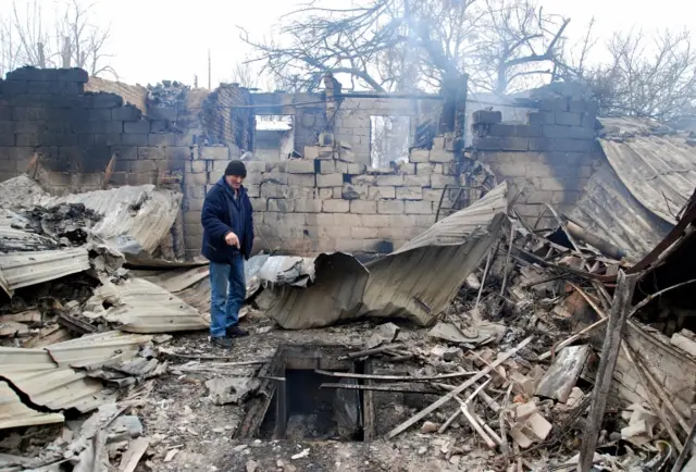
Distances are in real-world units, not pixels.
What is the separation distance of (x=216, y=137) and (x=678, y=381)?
33.3 ft

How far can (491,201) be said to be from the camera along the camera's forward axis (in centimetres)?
573

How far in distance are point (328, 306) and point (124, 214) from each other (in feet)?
12.3

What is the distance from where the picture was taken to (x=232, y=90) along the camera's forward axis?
1277cm

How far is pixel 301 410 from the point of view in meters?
5.11

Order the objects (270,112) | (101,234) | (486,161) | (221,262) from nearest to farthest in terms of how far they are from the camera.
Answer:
1. (221,262)
2. (101,234)
3. (486,161)
4. (270,112)

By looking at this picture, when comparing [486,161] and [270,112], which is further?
[270,112]

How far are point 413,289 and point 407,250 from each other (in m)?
0.45

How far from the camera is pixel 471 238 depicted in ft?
16.5

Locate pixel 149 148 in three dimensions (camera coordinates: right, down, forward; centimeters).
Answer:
(-368, -163, 848)

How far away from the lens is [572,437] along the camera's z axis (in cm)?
290

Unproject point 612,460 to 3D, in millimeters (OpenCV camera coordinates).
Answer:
(1469, 1246, 2535)

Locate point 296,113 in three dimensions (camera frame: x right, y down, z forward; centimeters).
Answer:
(-165, -392, 1464)

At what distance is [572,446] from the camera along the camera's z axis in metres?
2.84

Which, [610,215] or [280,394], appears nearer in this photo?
[280,394]

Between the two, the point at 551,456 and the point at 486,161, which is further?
the point at 486,161

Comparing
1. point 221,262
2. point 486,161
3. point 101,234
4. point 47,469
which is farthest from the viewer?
point 486,161

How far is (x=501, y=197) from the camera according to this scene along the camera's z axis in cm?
566

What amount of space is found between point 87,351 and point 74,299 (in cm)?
129

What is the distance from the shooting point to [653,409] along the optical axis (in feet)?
8.96

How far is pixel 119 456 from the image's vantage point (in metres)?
2.80

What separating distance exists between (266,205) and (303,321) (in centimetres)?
382

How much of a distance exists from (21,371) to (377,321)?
3.34 m
